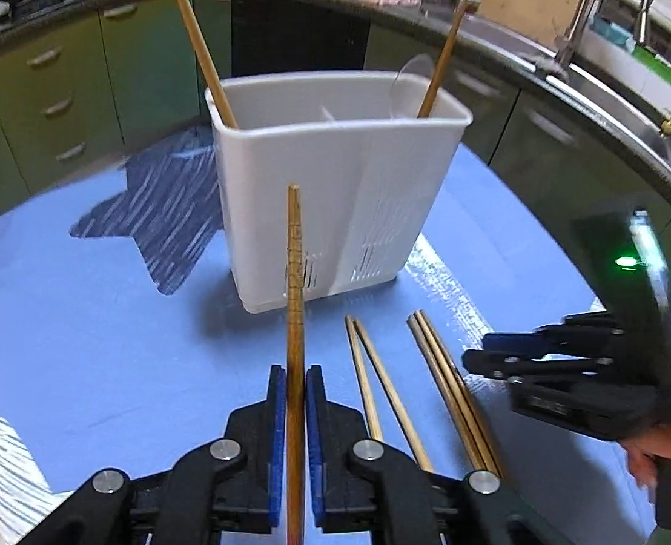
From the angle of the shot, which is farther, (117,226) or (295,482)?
(117,226)

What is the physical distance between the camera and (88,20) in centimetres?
88.8

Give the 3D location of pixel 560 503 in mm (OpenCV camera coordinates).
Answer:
(184, 176, 211)

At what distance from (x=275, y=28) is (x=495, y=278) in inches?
42.01

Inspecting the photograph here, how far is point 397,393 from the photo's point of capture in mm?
255

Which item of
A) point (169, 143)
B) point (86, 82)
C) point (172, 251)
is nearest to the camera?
point (172, 251)

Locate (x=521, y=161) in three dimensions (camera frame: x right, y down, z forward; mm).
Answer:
(413, -244, 724)

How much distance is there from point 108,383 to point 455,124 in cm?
28.3

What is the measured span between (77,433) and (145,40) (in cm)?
151.6

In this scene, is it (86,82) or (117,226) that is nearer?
(117,226)

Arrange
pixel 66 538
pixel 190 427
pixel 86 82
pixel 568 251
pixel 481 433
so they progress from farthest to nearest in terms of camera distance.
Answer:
1. pixel 86 82
2. pixel 568 251
3. pixel 481 433
4. pixel 190 427
5. pixel 66 538

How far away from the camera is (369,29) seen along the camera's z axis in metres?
0.794

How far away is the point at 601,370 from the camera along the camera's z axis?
0.153 metres

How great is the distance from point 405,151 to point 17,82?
4.715ft

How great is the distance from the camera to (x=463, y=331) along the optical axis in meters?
0.297

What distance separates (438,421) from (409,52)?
0.819 meters

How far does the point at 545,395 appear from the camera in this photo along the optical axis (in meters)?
0.158

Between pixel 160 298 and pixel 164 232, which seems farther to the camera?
pixel 164 232

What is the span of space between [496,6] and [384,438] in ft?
4.287

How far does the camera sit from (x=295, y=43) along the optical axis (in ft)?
3.224

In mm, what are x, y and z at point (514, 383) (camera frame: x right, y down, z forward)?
(100, 59, 183)

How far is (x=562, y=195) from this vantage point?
0.687 meters

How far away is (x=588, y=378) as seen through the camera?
0.500 feet
